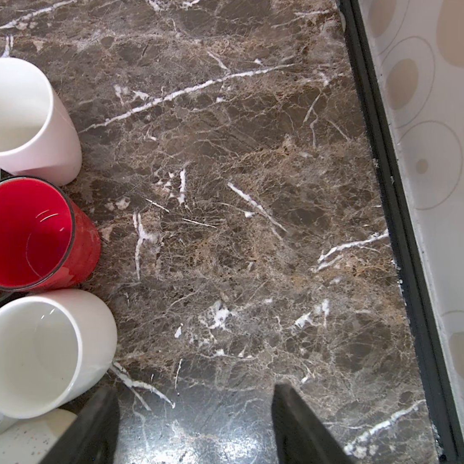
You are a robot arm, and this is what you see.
- If you rotated this photo by 180 degrees, would the round white mug located at <10, 121> be the lower of the two, compared with the red mug located at <30, 237>?
- Yes.
- If a banner gradually covered the image from the top down, which of the round white mug located at <10, 121> or the red mug located at <30, 237> would be hidden first?
- The round white mug.
